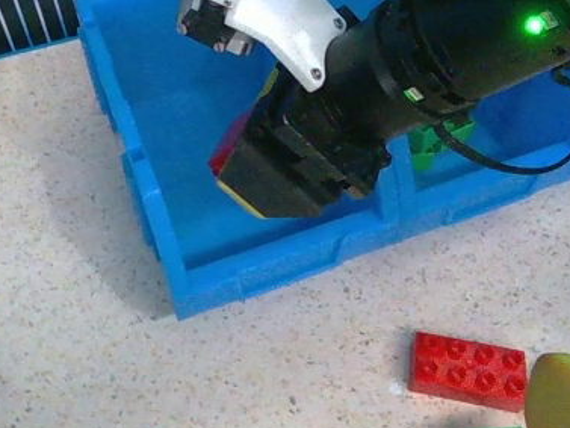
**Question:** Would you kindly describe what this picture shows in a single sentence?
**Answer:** A black robotic device with a silver metal bracket extends over a blue divided bin on a speckled pale surface, with a red toy brick and a partly visible yellowish object nearby.

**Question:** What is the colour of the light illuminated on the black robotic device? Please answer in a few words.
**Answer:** Bright green.

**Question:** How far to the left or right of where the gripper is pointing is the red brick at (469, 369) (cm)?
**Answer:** 14.2 centimeters right.

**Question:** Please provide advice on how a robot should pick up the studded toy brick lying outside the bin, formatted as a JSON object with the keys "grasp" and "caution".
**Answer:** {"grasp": "Approach from above and grip the brick across its two long sides, near the middle.", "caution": "Avoid bumping the rounded object close to one end of the brick."}

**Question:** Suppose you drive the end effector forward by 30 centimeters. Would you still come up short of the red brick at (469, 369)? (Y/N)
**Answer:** N.

